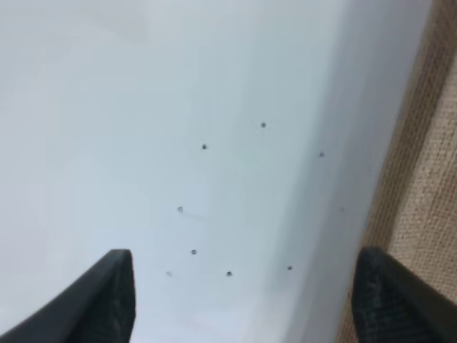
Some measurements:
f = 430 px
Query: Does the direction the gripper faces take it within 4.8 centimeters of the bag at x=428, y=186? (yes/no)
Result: No.
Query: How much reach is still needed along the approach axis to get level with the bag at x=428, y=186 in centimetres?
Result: Approx. 7.0 centimeters.
